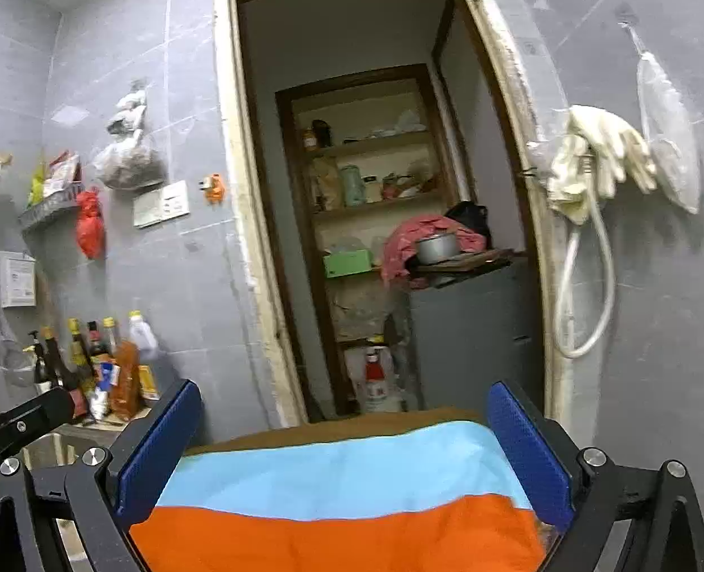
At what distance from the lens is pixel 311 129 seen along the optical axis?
201.0 centimetres

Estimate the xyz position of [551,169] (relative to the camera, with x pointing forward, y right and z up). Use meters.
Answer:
(0.623, 0.429, 0.247)

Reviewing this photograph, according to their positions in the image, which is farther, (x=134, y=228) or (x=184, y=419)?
(x=134, y=228)

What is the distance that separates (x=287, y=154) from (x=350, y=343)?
4.006 ft

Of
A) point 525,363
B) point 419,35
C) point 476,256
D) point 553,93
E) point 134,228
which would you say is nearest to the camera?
point 553,93

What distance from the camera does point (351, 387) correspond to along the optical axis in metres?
2.14

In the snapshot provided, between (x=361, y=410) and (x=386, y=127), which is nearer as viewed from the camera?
(x=361, y=410)

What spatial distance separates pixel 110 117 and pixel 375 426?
42.08 inches

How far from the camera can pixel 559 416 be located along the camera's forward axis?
0.79m

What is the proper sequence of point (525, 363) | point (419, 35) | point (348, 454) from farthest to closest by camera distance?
point (419, 35), point (525, 363), point (348, 454)

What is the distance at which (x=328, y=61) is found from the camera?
1.87m

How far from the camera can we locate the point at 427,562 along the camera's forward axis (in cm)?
25.6

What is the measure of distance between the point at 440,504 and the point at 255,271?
2.091 feet

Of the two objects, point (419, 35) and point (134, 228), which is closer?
point (134, 228)

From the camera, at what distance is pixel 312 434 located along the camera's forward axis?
0.52 metres

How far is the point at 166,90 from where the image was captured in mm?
736

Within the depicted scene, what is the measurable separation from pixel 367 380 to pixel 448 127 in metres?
1.51

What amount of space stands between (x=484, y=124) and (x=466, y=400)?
116.9 cm

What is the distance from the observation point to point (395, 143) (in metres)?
2.02

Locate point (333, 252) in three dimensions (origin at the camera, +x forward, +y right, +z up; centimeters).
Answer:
(203.1, -11.0, 19.7)

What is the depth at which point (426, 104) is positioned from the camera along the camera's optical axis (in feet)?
6.10

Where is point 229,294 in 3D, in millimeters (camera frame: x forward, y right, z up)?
(797, -292, -20)

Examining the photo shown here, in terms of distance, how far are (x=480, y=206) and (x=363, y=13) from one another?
132.3cm
